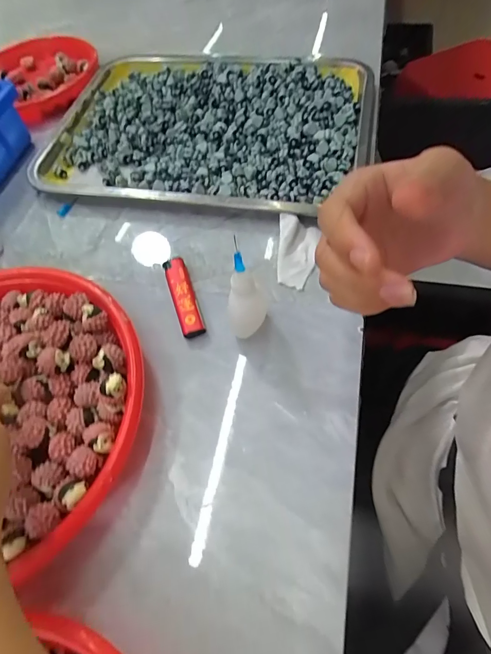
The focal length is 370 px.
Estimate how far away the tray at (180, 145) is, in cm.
40.9
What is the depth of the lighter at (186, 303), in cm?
31.1
